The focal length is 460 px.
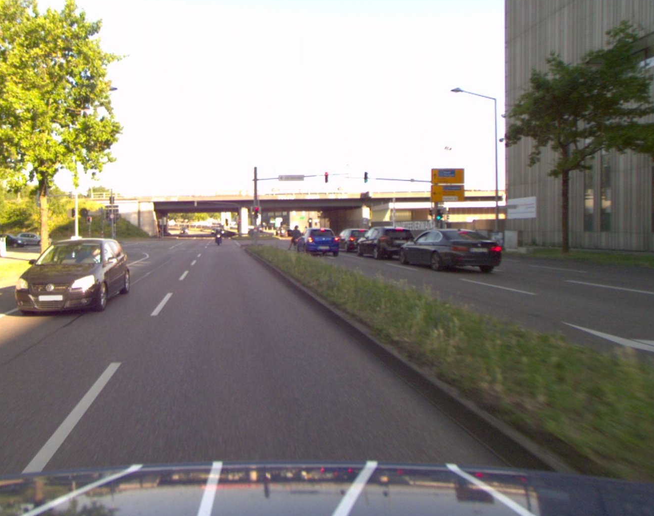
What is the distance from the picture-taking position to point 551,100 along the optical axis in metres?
23.9

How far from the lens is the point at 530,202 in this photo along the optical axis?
40.0m

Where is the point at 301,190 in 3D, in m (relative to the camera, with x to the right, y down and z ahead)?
(-5.08, -11.07, 75.54)

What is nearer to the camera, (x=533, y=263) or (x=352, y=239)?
(x=533, y=263)

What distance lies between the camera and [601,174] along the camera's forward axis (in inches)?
1324

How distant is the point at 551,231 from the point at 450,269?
2436cm

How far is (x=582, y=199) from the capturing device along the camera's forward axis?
35.1 m

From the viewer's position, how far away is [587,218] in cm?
3493

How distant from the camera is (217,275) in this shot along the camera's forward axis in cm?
1575

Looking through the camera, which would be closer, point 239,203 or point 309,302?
point 309,302

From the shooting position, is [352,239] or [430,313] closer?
[430,313]

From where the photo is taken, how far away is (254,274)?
52.5ft

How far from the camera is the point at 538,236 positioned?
1547 inches

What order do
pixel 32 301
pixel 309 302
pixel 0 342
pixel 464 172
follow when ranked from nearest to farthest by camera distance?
pixel 0 342, pixel 32 301, pixel 309 302, pixel 464 172

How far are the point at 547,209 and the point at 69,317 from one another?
37.1 meters

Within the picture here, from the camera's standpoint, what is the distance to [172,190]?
73.0m

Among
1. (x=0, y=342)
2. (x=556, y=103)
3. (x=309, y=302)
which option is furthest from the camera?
(x=556, y=103)

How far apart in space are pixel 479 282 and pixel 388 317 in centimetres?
800

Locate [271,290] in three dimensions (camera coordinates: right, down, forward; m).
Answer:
(-1.58, 0.85, 12.00)

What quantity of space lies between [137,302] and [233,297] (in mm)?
2320

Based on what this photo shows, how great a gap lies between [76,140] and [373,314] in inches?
648

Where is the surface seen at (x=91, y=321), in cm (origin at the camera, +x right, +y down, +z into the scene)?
(-444, 121, 781)

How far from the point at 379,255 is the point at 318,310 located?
14.0 meters
